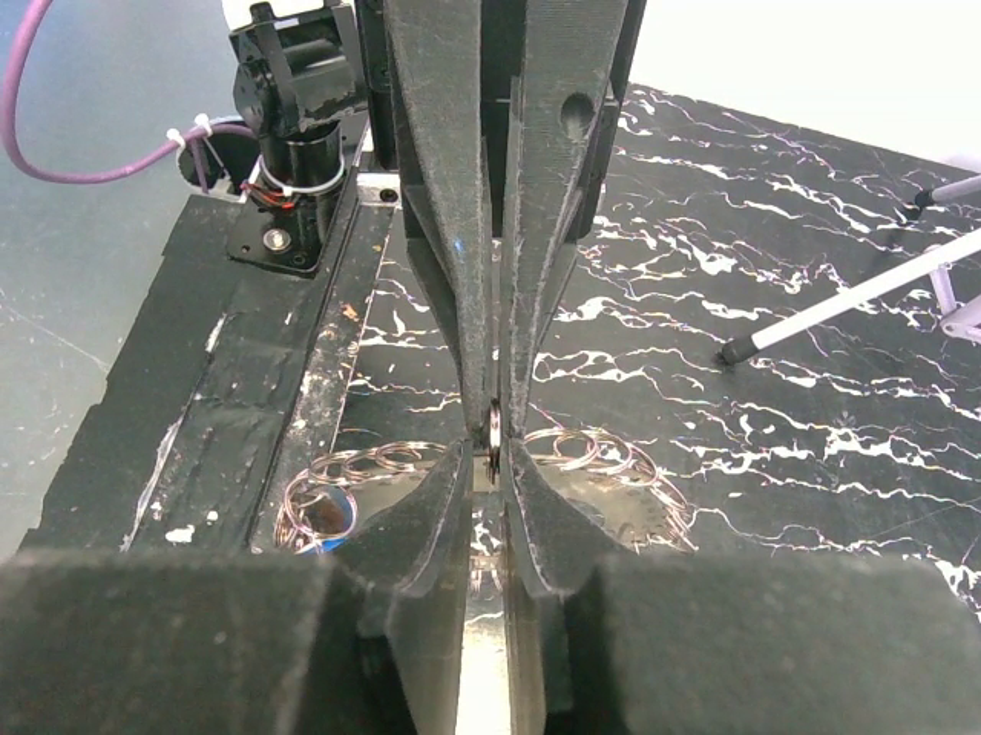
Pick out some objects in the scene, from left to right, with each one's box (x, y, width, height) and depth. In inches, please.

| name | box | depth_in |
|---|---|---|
| white tripod leg | [719, 230, 262, 134] | 19.0 |
| white tripod leg | [914, 175, 67, 33] | 25.8 |

